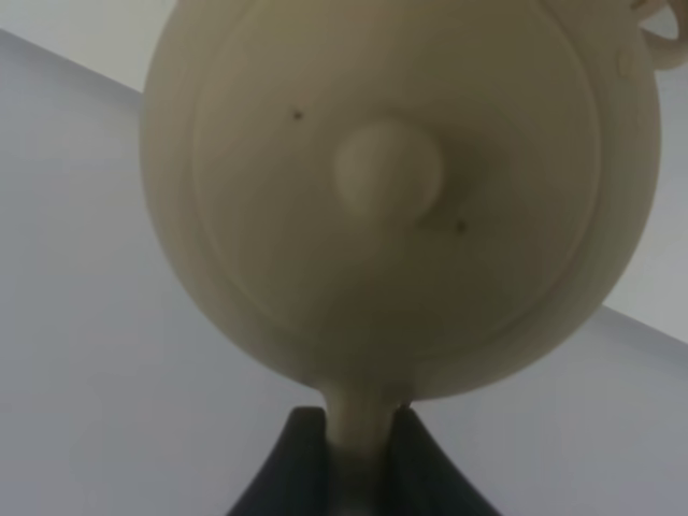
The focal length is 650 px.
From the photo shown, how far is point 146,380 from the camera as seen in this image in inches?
13.78

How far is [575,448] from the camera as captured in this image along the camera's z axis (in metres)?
0.320

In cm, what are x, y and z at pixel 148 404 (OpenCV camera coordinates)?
(-10.4, 8.0, 35.2)

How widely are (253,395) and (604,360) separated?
0.176 m

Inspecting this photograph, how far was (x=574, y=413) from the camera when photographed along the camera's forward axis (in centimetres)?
31.7

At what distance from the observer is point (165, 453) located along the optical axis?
14.01 inches

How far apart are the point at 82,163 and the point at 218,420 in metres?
0.151

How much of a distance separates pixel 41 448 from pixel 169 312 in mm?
112

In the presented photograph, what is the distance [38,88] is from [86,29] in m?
0.046

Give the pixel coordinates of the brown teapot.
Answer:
(398,194)

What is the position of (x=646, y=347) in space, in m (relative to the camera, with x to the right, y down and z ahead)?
(0.138, 0.042, 0.300)

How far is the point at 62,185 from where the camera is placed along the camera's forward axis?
0.338 m

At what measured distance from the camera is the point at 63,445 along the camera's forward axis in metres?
0.364

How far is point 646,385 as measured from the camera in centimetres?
30.6

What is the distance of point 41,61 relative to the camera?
0.327 metres
